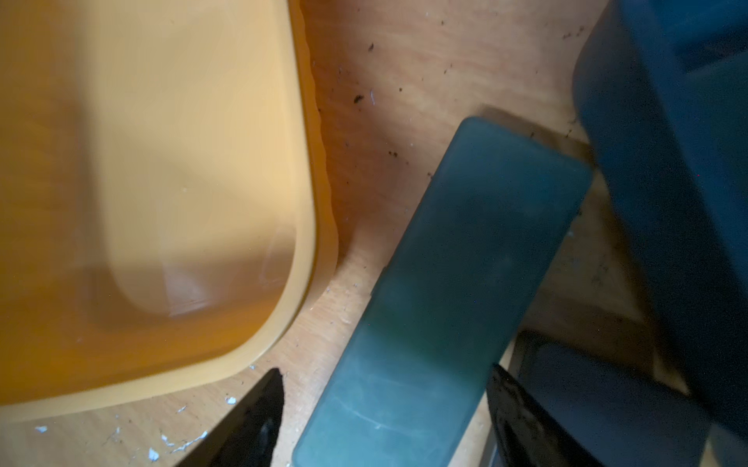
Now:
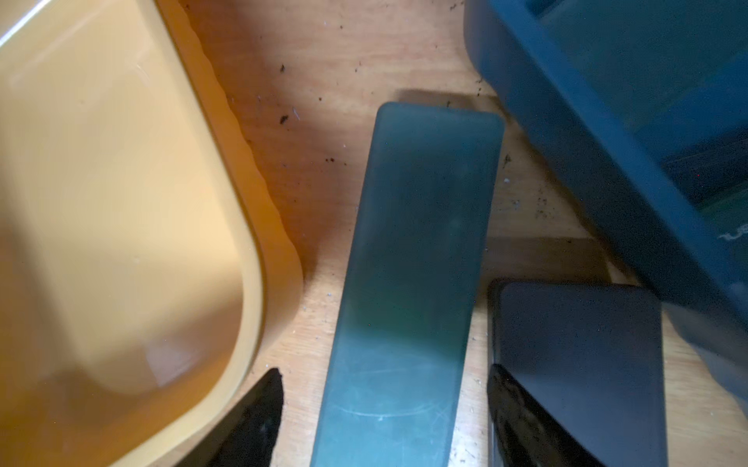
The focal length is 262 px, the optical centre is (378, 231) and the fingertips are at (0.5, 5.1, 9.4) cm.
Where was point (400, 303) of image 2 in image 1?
[430, 325]
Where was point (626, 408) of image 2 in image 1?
out of view
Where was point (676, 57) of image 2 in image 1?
out of view
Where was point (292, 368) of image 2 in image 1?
[300, 343]
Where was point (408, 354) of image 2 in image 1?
[424, 375]
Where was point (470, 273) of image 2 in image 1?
[511, 320]
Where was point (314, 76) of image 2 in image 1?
[400, 65]
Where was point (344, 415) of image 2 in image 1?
[343, 410]
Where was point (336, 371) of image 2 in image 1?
[346, 365]
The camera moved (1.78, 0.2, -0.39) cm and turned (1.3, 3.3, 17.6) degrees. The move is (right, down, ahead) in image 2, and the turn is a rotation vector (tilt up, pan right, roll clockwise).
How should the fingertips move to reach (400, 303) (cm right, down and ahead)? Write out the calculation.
In image 1: (430, 325)
Lens distortion: small
Corrected for the turn = (430, 325) rotated by (-1.3, -3.3, -17.6) degrees = (442, 313)
Disparity in x = 442 − 400 = 42 px
Pixels from centre = 442 − 378 = 64 px
Depth = (focal length × move right − pixels from centre × move ahead) / disparity = (262 × 1.78 − 64 × (-0.39)) / 42 = (466.36 − (-24.96)) / 42 = 491.32 / 42 = 11.7 cm
Right of the camera ≈ 1.0 cm
Down from the camera ≈ 3.0 cm
Offset = (right, down, depth) − fingertips = (1.0, 3.0, 11.7) − (0.5, 5.1, 9.4) = (0.5, -2.1, 2.3) cm
Between the fingers? no
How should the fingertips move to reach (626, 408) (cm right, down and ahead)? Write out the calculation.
In image 1: out of view, so can't triangulate
Estimated depth ≈ 11.2 cm
Right of the camera ≈ 10.7 cm
Down from the camera ≈ 7.1 cm
Offset = (right, down, depth) − fingertips = (10.7, 7.1, 11.2) − (0.5, 5.1, 9.4) = (10.2, 2.0, 1.8) cm
Between the fingers? no
